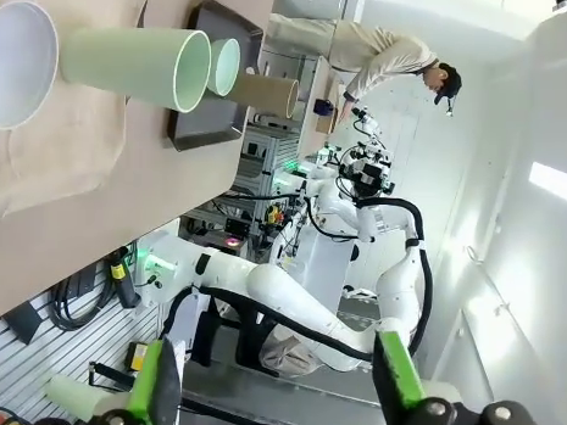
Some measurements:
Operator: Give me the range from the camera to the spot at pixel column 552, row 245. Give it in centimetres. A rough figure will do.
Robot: 264cm, roughly.
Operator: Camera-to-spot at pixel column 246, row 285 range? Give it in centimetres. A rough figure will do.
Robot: Roughly 107cm.
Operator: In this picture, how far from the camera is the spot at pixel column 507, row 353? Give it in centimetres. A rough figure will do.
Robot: Its depth is about 282cm.
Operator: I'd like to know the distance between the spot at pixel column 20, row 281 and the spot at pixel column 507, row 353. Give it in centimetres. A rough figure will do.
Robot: Roughly 319cm in a straight line.
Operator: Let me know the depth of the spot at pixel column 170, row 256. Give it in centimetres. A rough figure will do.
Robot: It's roughly 113cm from the lens.
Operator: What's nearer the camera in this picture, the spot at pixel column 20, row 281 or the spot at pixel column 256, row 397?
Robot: Going with the spot at pixel column 20, row 281.
